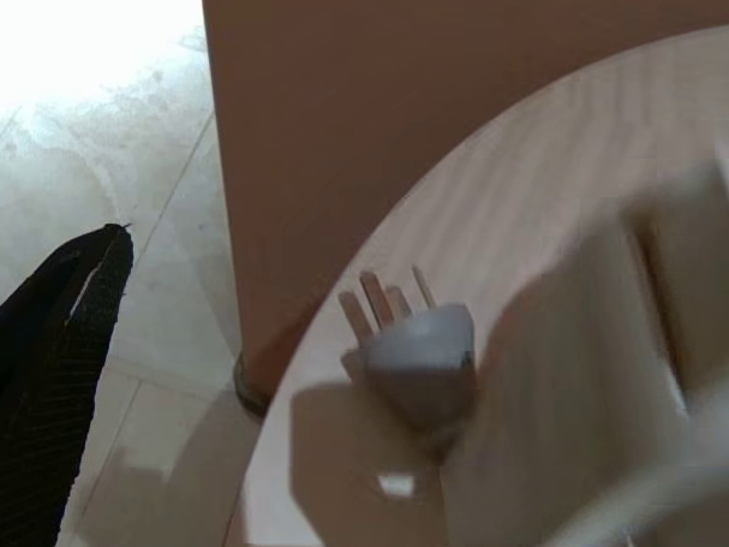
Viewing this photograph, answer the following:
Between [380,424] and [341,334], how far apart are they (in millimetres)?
35

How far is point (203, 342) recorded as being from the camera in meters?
1.138

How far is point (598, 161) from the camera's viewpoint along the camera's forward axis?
314mm

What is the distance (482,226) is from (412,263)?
0.105 ft

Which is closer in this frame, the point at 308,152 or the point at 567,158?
the point at 567,158

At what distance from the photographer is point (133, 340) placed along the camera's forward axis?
1131 mm

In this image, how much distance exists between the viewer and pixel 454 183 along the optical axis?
30.0 centimetres

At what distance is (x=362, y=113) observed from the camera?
1.831 feet

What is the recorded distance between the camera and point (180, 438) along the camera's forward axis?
1.063 metres

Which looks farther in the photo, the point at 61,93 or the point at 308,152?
the point at 61,93

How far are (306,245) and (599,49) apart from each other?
13.86 inches

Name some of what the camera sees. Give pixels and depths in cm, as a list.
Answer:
- grey plug (422, 362): 23.4 cm

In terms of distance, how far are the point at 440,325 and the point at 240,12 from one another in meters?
0.342

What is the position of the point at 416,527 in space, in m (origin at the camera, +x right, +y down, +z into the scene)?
(0.017, 0.081, 0.249)

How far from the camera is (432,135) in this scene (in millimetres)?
555

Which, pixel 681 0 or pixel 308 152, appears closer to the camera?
pixel 681 0

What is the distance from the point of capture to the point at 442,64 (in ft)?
1.638

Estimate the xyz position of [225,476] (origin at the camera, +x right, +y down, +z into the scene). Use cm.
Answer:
(-18.7, 27.3, 104.2)
